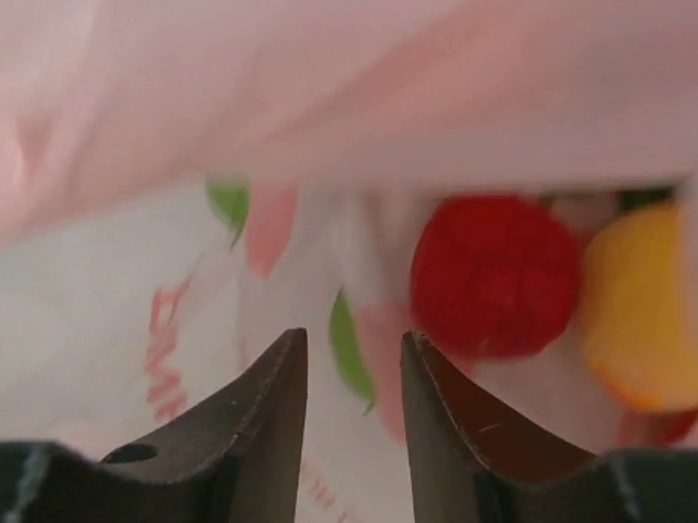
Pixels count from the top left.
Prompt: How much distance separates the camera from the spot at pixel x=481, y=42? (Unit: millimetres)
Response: 276

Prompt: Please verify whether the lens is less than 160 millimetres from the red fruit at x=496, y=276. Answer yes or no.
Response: No

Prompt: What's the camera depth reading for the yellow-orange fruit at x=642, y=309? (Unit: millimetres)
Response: 218

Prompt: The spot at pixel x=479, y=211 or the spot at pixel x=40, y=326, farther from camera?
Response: spot at pixel x=40, y=326

